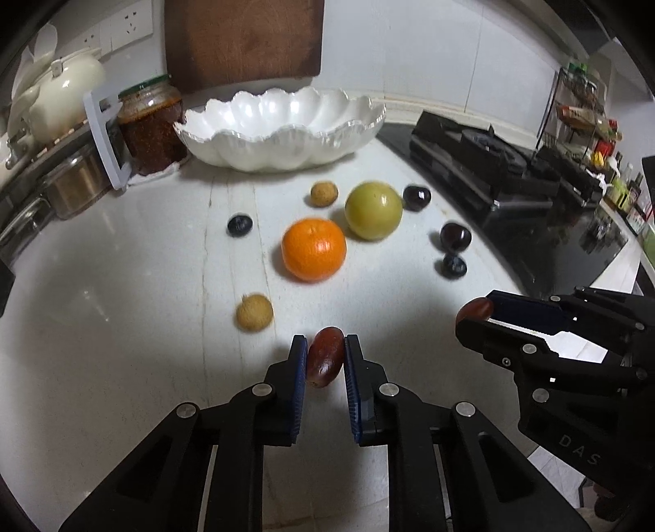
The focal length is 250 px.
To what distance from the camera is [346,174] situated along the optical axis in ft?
0.911

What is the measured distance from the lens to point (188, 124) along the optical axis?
26.4cm

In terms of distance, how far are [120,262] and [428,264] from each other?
0.282 meters

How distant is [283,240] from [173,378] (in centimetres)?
11.6

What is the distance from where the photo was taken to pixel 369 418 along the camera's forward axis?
0.230 feet

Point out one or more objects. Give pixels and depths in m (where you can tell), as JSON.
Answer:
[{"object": "white counter", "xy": [102, 327]}, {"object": "orange", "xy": [314, 249], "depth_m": 0.156}]

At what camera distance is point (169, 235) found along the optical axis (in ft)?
0.677

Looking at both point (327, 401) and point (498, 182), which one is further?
point (498, 182)

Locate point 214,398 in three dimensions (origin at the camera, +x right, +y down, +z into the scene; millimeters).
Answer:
(-63, 70, 124)

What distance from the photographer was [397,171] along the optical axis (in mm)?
293

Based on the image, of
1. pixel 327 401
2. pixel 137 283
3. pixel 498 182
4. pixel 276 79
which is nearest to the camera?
pixel 327 401

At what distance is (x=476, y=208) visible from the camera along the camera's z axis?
0.812 ft

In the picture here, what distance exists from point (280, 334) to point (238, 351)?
2.9 cm

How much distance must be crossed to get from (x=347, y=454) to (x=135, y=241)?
261mm

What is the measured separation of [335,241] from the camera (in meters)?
0.163

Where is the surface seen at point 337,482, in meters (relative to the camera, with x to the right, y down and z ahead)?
(0.007, 0.106, 0.098)

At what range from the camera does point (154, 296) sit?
0.164 metres

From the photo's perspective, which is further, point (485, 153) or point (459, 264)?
point (485, 153)
